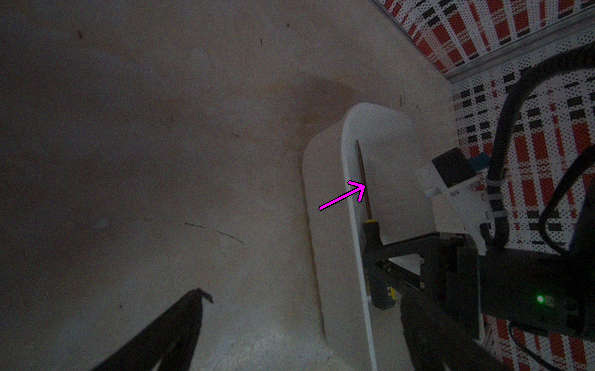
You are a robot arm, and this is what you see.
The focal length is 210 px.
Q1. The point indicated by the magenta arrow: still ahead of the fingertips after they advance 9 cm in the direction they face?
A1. Yes.

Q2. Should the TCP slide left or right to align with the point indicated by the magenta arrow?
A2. Right.

